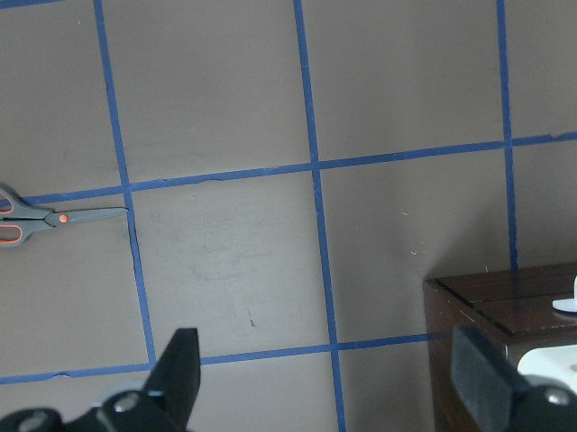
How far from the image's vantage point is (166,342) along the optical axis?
54.7 cm

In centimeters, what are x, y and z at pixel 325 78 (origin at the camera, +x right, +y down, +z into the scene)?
(4.0, -17.0, 52.1)

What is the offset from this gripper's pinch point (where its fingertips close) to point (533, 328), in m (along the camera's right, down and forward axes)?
(0.201, 0.042, 0.208)

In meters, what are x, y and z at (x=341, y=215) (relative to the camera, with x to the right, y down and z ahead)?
(0.062, 0.001, 0.531)

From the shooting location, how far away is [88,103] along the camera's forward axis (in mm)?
529

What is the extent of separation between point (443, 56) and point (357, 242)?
25.3cm

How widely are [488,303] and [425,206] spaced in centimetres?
14.3

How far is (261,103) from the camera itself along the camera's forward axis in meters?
0.527

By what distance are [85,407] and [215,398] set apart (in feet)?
0.575

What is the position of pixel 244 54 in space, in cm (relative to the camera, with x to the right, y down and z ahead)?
(-6.0, -20.2, 52.4)

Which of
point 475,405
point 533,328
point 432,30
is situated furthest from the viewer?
point 432,30

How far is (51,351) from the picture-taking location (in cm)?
55.1

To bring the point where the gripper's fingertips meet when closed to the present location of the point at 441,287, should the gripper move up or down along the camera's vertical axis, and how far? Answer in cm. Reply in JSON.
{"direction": "down", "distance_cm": 3.0}

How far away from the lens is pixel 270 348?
545 mm

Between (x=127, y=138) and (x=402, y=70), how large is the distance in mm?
356

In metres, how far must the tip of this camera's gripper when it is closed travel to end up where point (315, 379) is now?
0.417

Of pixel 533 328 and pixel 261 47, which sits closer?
pixel 533 328

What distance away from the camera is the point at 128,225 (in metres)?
0.537

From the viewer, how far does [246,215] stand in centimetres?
53.4

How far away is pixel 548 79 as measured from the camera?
0.512 metres

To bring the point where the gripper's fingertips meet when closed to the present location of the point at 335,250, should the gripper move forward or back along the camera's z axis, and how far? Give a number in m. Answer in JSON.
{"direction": "forward", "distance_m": 0.374}

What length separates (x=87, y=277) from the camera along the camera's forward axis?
54.3 cm

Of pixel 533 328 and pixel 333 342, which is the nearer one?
pixel 533 328

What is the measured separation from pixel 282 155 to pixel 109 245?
25.2cm

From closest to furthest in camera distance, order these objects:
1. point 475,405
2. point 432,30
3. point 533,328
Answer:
point 475,405 < point 533,328 < point 432,30

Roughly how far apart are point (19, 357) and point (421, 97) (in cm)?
62.4
